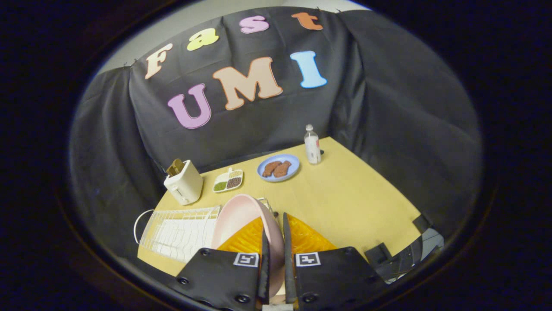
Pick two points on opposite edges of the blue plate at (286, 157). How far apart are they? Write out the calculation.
Physical size ≈ 20.6 cm
Edges: (257, 173), (299, 162)
Size in pixels = √((299 - 257)² + (173 - 162)²) = 43 px
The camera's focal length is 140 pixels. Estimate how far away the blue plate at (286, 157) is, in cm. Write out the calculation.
Distance = focal length × physical size / size in pixels = 140 × 20.6 / 43 = 67.1 cm
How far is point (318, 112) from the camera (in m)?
0.80
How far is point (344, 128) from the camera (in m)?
0.85
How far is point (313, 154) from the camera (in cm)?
59.0
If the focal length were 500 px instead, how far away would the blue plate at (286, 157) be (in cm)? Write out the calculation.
Distance = focal length × physical size / size in pixels = 500 × 20.6 / 43 = 239.5 cm
